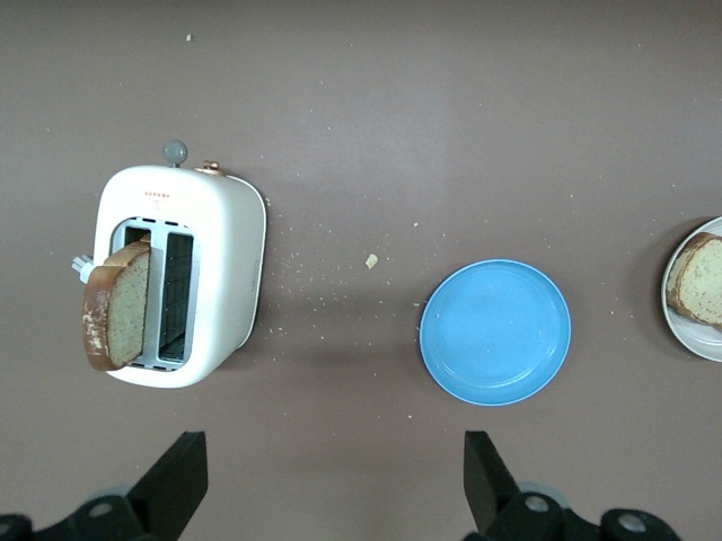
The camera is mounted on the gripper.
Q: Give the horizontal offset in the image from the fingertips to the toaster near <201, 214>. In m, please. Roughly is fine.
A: 0.14 meters left
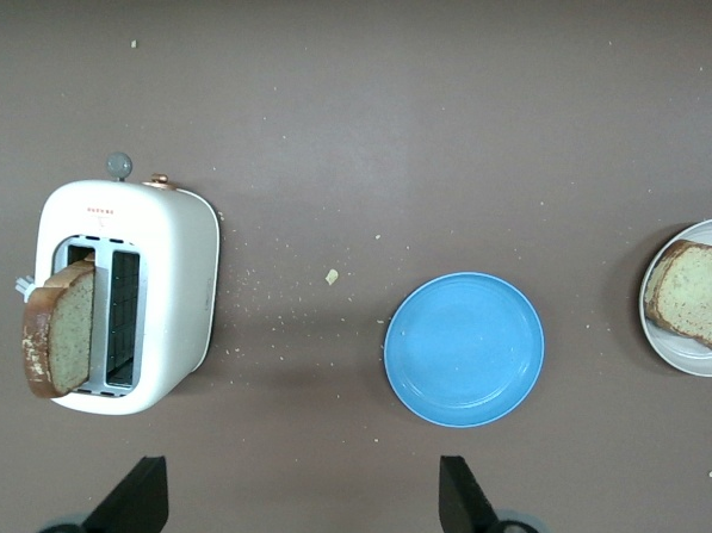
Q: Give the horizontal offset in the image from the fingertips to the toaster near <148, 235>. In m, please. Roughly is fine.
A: 0.16 meters left
